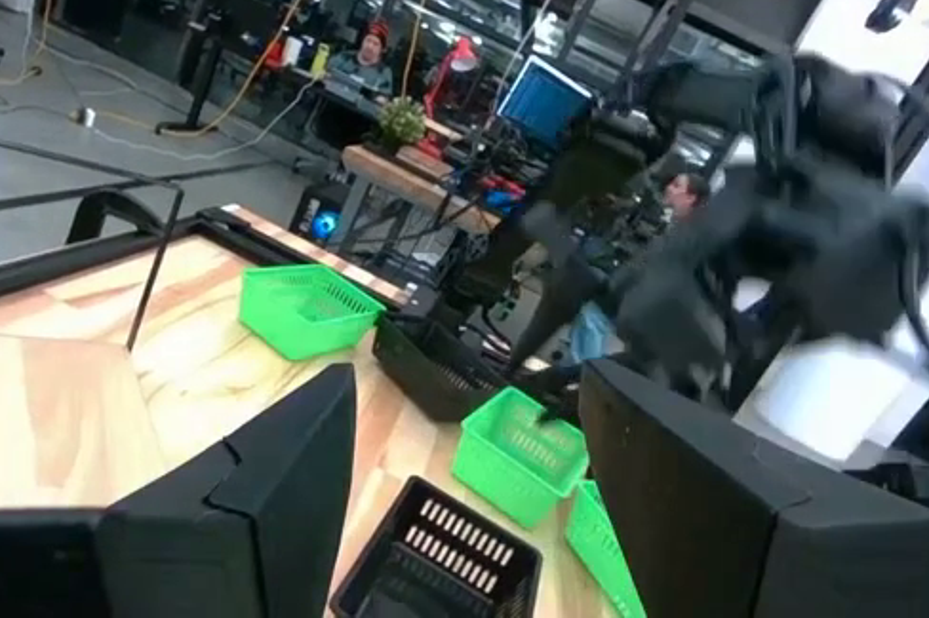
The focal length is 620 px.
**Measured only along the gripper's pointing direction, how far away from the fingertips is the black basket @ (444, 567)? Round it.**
0.27 meters.

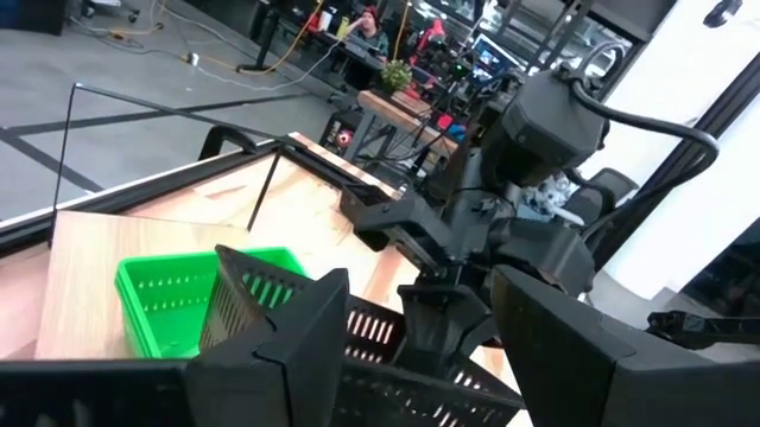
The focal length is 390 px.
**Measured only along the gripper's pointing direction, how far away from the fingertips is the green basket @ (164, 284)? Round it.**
0.18 meters.

